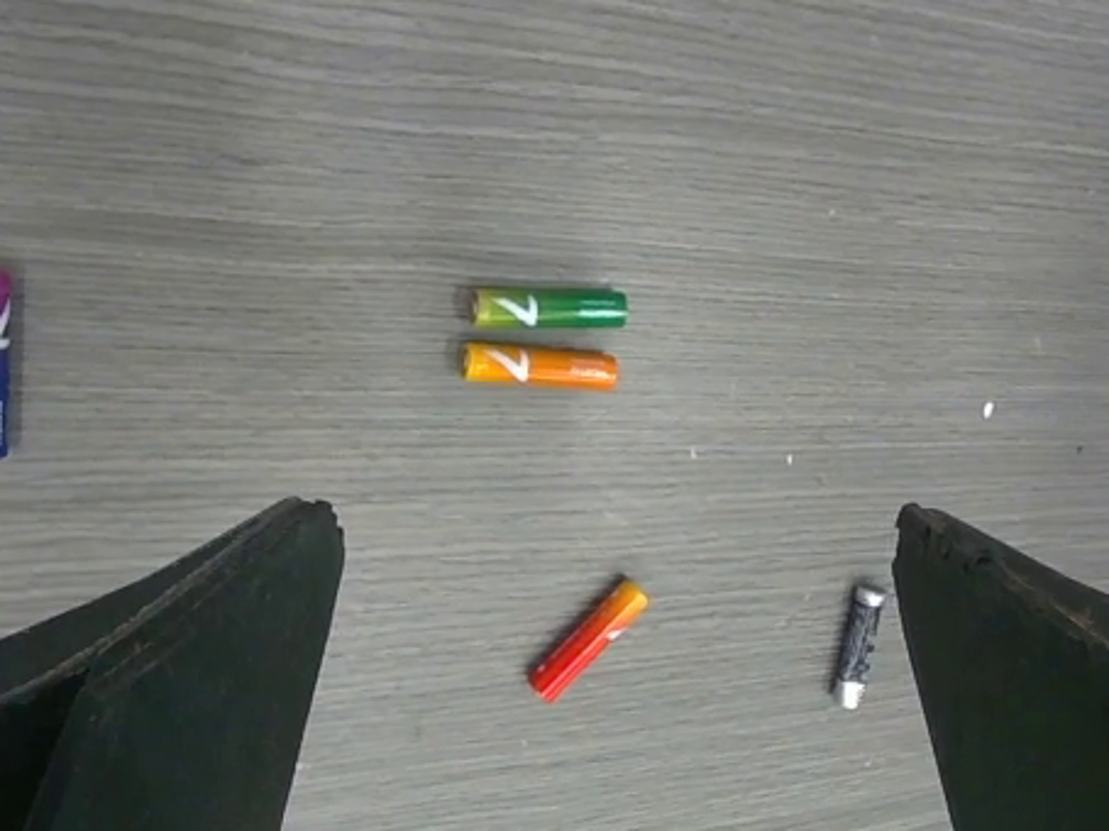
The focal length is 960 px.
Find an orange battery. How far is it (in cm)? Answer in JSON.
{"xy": [626, 602], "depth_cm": 28.4}
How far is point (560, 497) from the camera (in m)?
0.278
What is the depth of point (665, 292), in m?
0.278
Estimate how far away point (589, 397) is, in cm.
27.5
